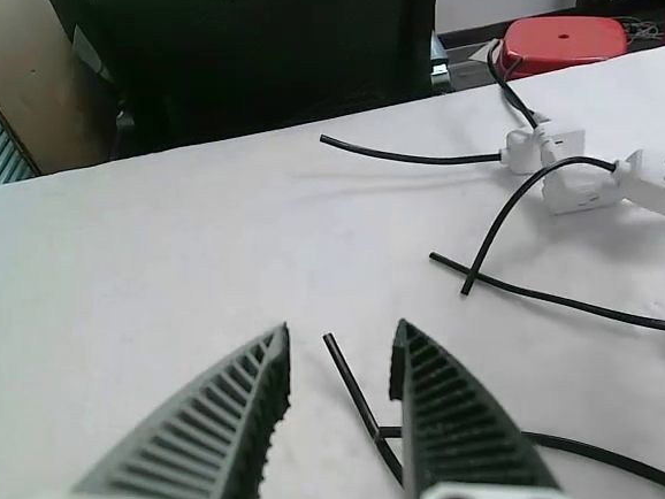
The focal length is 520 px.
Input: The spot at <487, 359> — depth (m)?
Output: 0.264
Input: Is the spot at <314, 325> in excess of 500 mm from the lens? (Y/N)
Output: N
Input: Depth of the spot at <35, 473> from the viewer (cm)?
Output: 24.8
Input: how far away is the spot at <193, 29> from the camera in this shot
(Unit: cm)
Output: 62.5
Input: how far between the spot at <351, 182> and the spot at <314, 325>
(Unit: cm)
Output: 13.8
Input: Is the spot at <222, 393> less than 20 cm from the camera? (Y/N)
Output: Y
